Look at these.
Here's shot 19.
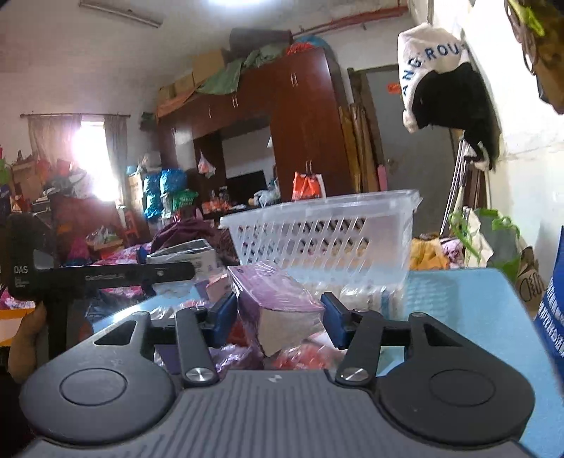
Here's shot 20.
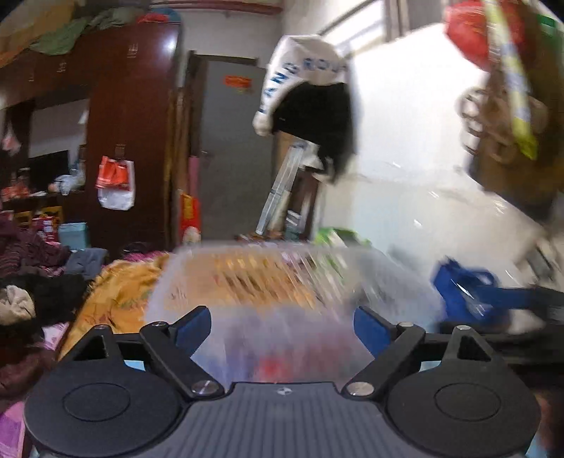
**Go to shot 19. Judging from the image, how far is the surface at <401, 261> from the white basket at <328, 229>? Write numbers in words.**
ten centimetres

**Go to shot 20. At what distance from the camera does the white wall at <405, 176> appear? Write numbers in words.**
ninety-three centimetres

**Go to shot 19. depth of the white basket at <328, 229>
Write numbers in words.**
twenty-nine centimetres

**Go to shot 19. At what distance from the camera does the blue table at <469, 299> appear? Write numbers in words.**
twenty-five centimetres

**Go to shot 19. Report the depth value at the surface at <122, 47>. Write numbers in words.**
two hundred thirty-three centimetres

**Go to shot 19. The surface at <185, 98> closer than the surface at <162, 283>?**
no

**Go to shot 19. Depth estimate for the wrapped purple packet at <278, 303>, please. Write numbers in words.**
twelve centimetres

